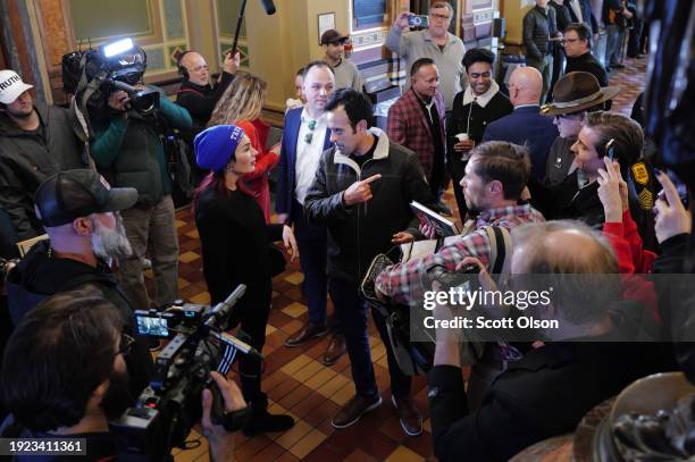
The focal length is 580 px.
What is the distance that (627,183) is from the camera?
2.10 metres

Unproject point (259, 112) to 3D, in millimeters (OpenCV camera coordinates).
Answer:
(-495, -665, 3242)

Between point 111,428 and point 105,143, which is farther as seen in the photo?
point 105,143

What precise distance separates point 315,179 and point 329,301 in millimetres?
1286

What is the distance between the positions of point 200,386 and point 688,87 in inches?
44.4

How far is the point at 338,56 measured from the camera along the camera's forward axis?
4.61 meters

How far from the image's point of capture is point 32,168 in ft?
9.21

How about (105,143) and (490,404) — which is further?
(105,143)

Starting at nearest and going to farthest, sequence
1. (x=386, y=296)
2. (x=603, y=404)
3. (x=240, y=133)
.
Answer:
(x=603, y=404) < (x=386, y=296) < (x=240, y=133)

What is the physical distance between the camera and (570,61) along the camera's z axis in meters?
4.55

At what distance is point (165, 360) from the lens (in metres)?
1.26

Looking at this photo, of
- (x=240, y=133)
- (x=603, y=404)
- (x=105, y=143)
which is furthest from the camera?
(x=105, y=143)

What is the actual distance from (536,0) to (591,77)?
4.85m

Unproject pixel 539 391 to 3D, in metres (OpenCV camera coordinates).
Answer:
(0.37, 0.31, 1.12)

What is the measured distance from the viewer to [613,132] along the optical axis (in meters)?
2.05

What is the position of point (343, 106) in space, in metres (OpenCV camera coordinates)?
(-0.02, -0.51, 2.36)

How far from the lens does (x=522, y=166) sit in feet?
5.89

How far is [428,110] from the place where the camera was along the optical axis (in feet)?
11.6

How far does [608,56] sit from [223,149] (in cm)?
900

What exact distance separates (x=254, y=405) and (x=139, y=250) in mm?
1240

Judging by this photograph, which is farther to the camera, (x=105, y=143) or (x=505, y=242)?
(x=105, y=143)

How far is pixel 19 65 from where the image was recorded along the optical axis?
4383mm

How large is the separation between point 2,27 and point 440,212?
12.1ft
